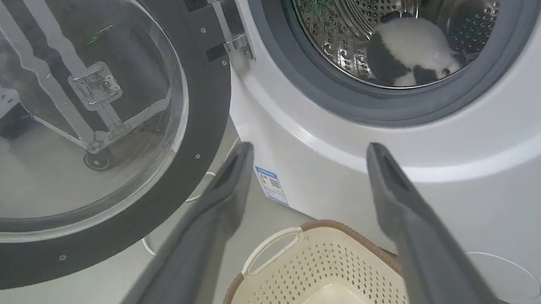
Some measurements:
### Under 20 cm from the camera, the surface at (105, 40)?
nope

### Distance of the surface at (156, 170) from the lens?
44.4 cm or so.

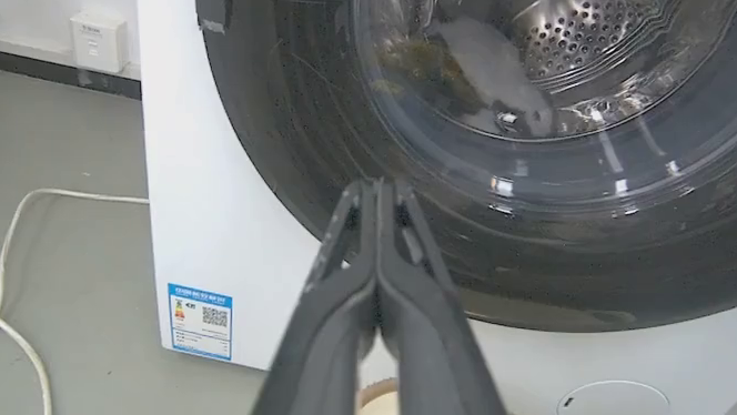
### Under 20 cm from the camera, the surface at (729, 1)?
nope

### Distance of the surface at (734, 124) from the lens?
38.0 cm or so.

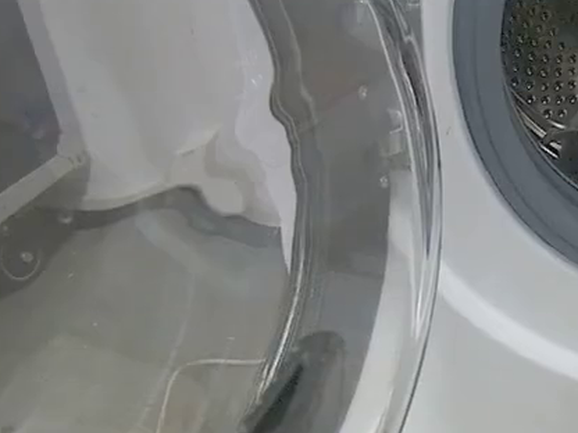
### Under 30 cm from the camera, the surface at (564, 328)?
nope

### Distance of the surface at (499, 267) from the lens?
46.8 cm or so.

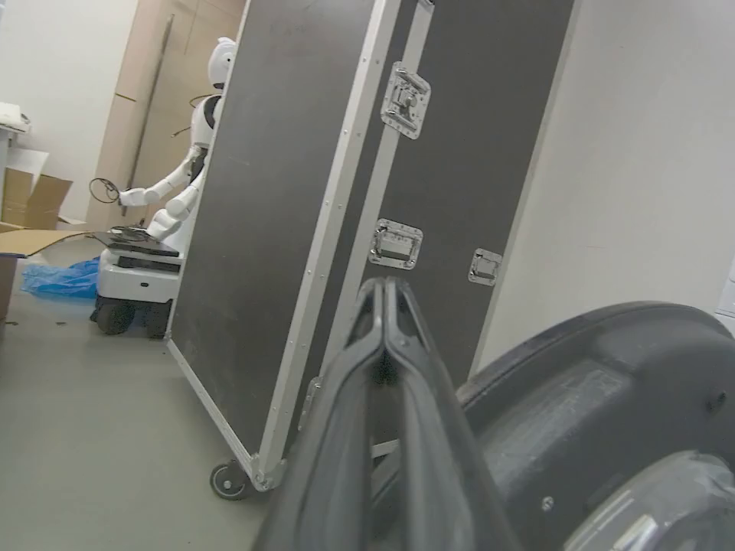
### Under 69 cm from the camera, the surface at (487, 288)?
nope

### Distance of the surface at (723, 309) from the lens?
39.6 cm or so.

